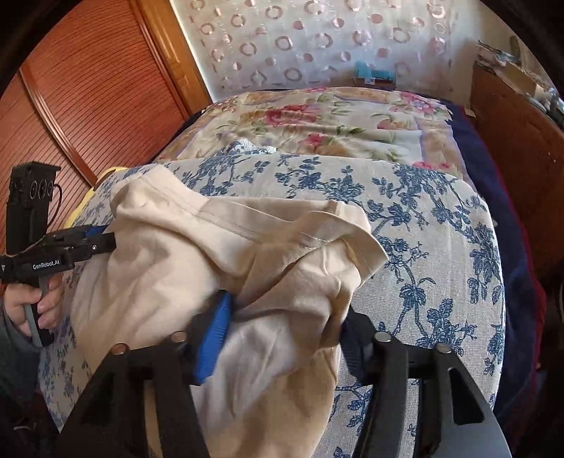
Of the spot at (301, 106) and the spot at (160, 356), the camera is closer to the spot at (160, 356).
Measured from the camera, the spot at (222, 110) is one hundred eight centimetres away.
The z-distance from the camera to the spot at (412, 305) is fifteen centimetres.
